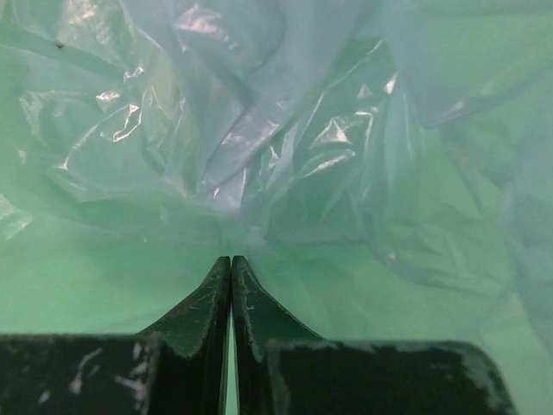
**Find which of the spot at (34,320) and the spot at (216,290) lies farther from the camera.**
the spot at (34,320)

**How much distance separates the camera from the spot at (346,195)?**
161 mm

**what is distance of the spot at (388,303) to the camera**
171 mm

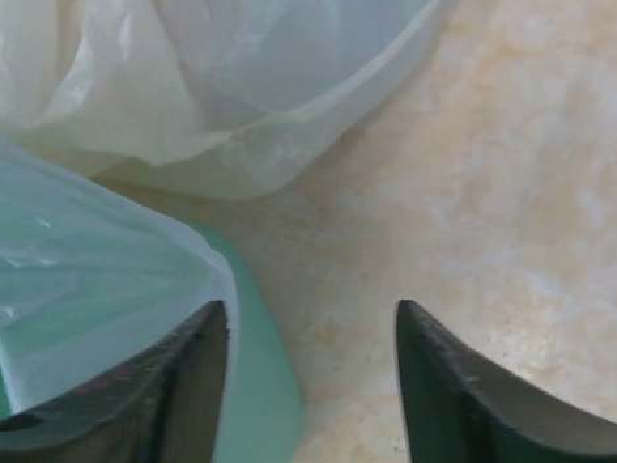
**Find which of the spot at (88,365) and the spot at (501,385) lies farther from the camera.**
the spot at (88,365)

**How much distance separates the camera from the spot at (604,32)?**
348 mm

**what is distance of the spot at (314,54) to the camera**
291 mm

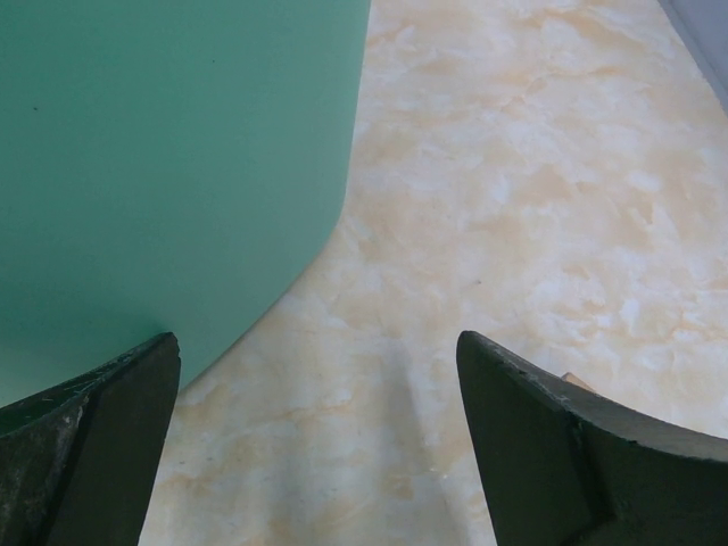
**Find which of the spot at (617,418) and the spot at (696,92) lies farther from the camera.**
the spot at (696,92)

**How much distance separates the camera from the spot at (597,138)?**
279 mm

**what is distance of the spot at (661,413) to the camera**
205 mm

